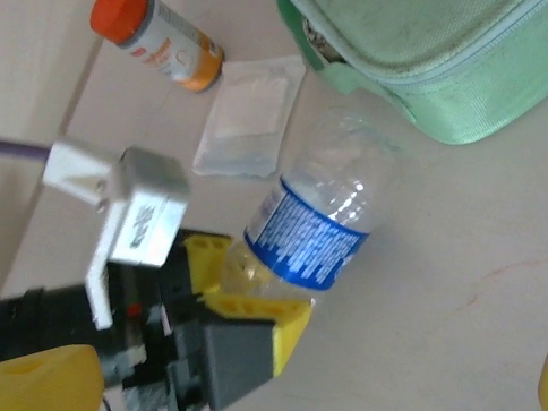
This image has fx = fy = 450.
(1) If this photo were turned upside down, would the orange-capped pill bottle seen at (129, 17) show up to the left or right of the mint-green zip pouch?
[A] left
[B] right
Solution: B
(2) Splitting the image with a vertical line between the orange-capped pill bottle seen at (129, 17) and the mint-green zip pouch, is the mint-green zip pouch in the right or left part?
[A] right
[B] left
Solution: A
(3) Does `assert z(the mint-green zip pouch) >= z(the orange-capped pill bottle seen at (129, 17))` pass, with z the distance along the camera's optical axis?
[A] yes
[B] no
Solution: B
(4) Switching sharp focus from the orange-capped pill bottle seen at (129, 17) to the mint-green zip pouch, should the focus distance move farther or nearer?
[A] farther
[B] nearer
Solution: B
